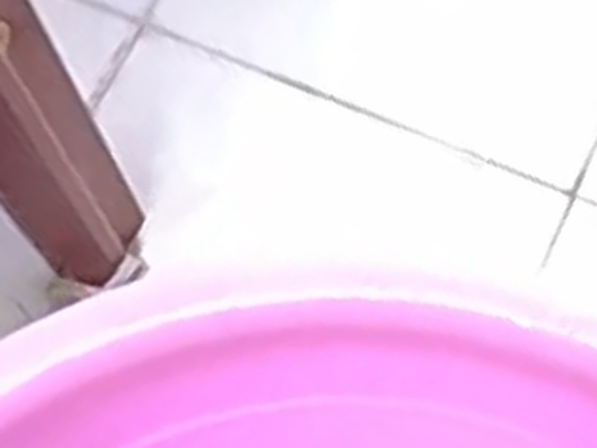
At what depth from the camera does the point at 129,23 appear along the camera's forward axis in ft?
2.807

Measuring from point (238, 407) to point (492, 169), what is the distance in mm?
381

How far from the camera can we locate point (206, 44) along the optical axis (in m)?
0.846

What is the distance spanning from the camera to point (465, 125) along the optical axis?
813mm

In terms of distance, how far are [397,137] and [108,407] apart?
0.414 m

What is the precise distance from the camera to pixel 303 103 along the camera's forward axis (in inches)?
32.06

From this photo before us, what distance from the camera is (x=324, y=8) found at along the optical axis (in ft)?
2.813

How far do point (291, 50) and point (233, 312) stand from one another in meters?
0.451

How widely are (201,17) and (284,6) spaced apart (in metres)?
0.055

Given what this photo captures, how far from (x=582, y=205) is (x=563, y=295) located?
2.41 inches

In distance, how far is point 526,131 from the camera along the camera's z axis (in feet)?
2.645

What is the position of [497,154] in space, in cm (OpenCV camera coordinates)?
(12.4, -4.4, 80.1)

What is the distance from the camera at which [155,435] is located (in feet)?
1.515

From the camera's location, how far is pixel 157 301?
423 mm

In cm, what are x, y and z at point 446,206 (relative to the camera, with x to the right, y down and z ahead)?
(9.1, -1.1, 79.2)

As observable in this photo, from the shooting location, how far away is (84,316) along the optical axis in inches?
16.71

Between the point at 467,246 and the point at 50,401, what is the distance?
0.408 m

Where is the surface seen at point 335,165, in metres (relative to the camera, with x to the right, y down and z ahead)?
(0.023, -0.036, 0.808)

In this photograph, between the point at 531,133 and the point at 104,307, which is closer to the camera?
the point at 104,307
